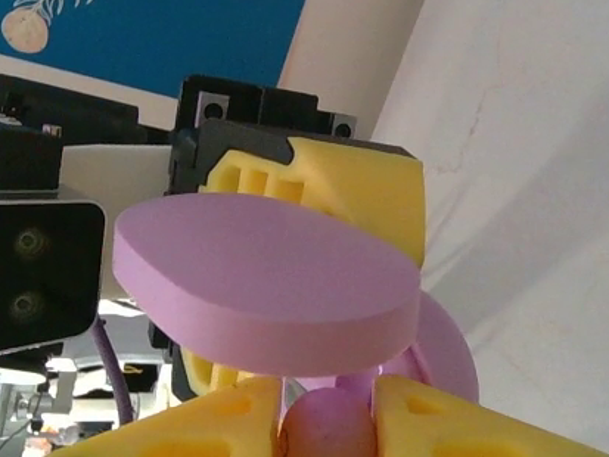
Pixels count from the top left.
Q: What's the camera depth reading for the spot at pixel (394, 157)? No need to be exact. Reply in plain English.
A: The camera is 133 mm from the spot at pixel (394, 157).
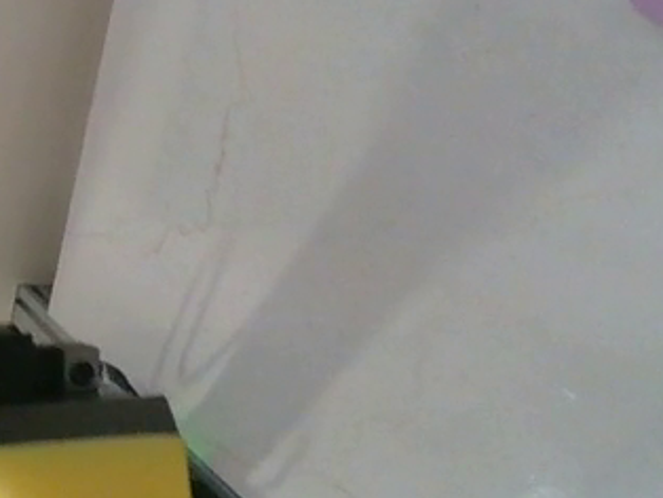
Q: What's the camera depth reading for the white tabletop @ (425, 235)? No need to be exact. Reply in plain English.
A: The camera is 448 mm from the white tabletop @ (425, 235).
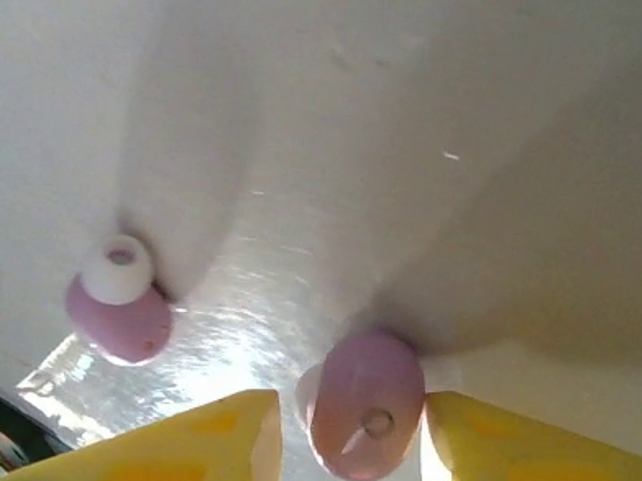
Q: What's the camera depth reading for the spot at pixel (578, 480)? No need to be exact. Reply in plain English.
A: The camera is 71 mm from the spot at pixel (578, 480).
